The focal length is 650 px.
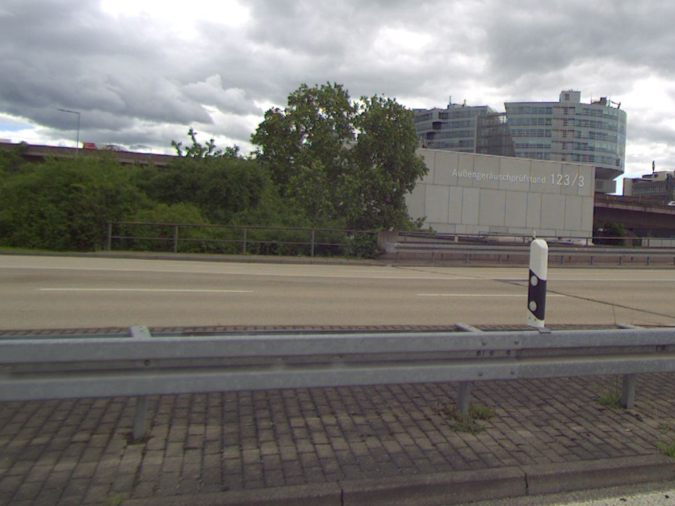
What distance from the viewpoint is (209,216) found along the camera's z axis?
1074 inches

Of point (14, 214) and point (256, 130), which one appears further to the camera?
point (256, 130)

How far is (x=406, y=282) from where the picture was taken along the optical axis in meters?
13.3

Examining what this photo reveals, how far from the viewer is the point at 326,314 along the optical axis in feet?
29.5

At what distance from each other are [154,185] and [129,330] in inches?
887

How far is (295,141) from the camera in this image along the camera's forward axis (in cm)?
5555

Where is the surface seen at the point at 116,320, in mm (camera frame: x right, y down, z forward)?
(-2449, 726, 7964)

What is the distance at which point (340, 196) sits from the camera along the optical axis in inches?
2106

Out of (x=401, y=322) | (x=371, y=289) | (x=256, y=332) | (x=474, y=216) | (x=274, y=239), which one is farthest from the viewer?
(x=474, y=216)

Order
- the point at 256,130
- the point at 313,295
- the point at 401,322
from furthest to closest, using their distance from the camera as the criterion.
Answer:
the point at 256,130 → the point at 313,295 → the point at 401,322

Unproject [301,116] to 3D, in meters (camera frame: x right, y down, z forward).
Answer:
(-3.14, -11.82, 59.40)

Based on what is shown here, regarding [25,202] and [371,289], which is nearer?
[371,289]

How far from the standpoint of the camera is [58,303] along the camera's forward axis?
9.19 m

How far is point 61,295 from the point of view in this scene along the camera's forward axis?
32.7 feet

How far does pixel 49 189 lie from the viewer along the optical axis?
2653 cm

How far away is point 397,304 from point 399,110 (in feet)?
150

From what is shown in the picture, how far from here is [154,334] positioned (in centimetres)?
658

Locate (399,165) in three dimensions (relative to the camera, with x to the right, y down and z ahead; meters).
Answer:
(5.81, -7.84, 60.62)

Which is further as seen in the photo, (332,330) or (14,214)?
(14,214)

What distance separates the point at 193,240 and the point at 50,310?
639 inches

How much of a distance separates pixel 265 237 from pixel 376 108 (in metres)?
30.4

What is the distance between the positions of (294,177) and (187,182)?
22215 mm

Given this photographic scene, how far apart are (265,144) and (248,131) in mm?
1987
